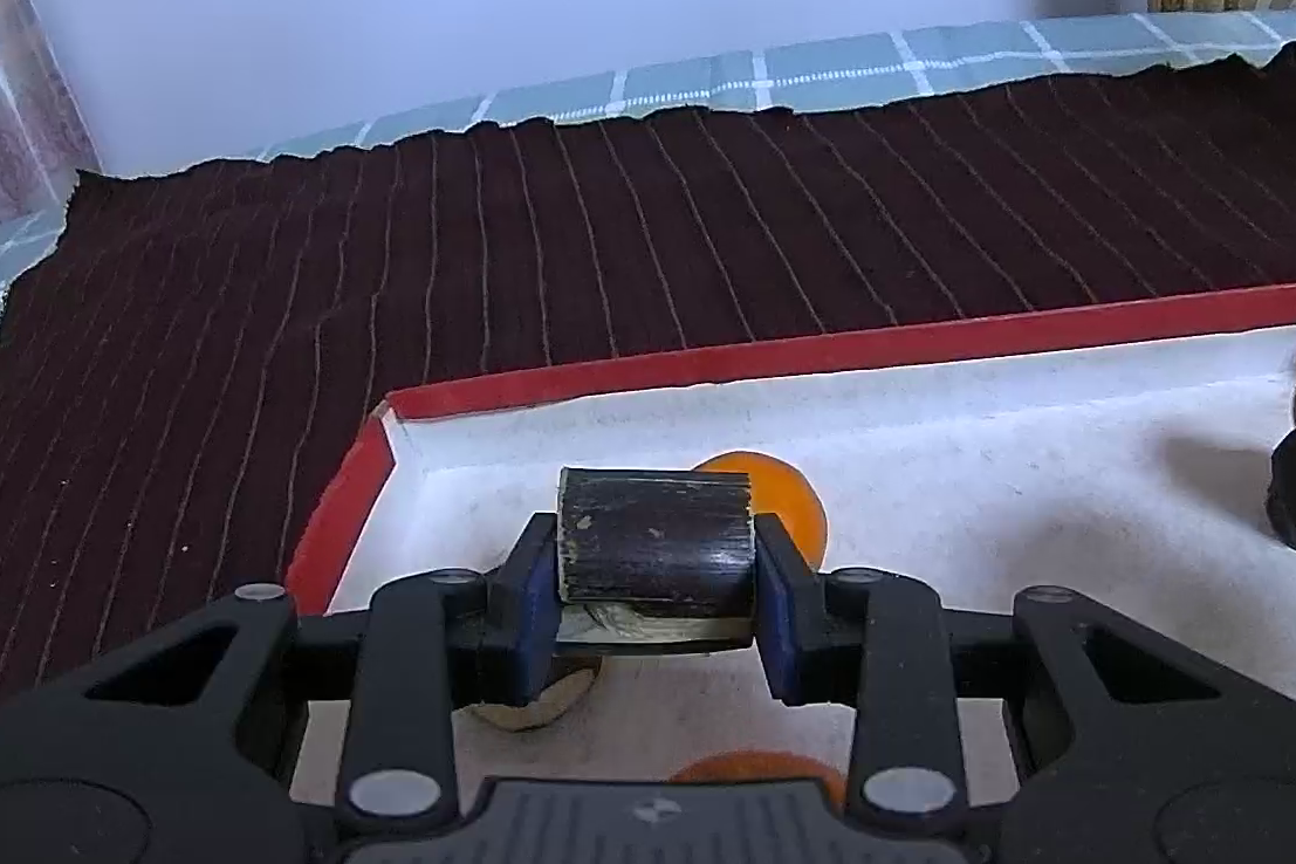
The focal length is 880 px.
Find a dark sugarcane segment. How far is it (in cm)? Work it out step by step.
Position in the image: (659, 541)
Edge pixels: (557, 540), (753, 546)
Size in the image = √((753 − 557)² + (546 − 540)²) = 196 px
True size ≈ 3.0 cm
Depth = focal length × true size ÷ size in the image = 880 × 3.0 ÷ 196 = 13.5 cm
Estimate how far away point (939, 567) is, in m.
0.21
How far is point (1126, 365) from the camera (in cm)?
23.6
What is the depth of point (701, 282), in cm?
33.9
